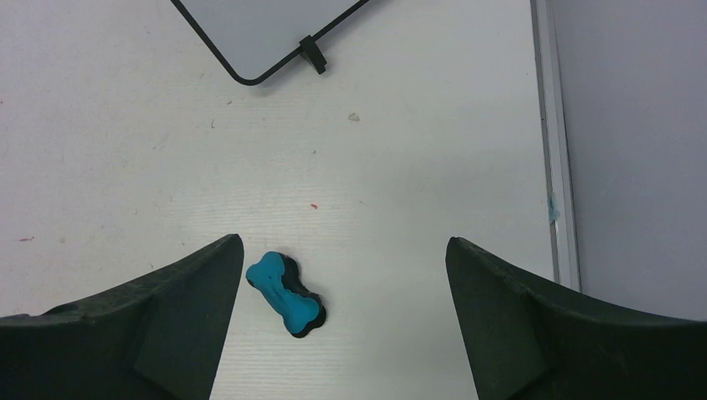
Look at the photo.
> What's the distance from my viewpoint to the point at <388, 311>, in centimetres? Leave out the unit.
32.9
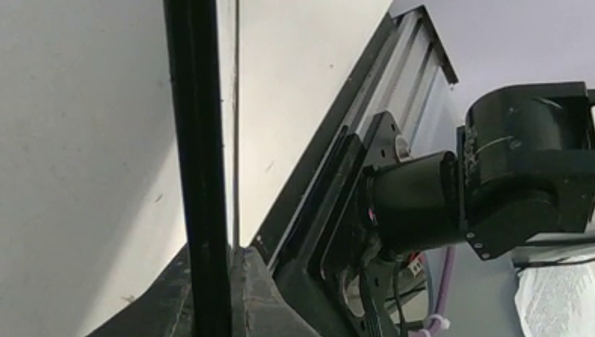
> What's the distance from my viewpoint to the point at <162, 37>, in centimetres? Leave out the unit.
32.2
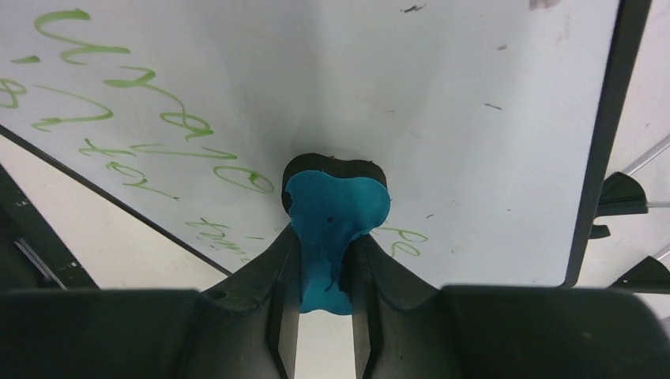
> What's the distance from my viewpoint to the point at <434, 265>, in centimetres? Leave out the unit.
18.3
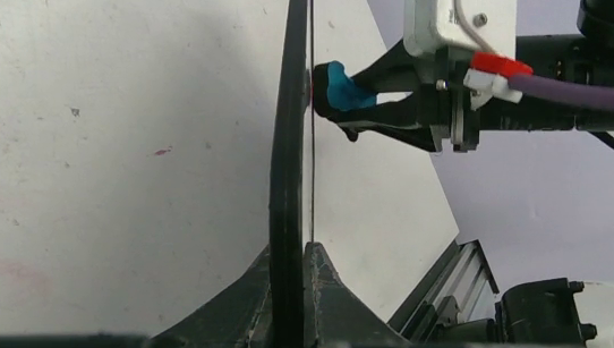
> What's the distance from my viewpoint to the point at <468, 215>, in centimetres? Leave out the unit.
78.0
